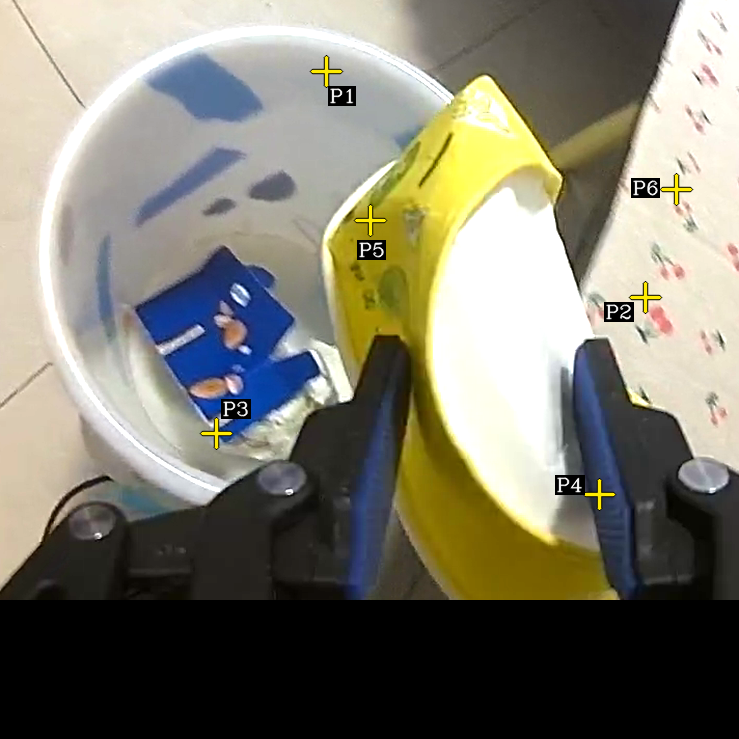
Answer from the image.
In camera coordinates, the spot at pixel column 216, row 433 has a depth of 0.310 m.
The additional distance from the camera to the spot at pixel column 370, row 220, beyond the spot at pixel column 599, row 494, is 0.046 m.
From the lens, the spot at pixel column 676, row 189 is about 0.257 m away.
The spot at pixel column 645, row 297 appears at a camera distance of 0.234 m.
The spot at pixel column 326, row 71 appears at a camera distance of 0.255 m.
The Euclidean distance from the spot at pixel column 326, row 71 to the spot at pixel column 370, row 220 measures 0.148 m.
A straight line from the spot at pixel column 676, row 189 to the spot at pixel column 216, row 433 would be 0.247 m long.
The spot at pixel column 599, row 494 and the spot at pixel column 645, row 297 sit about 0.169 m from each other.
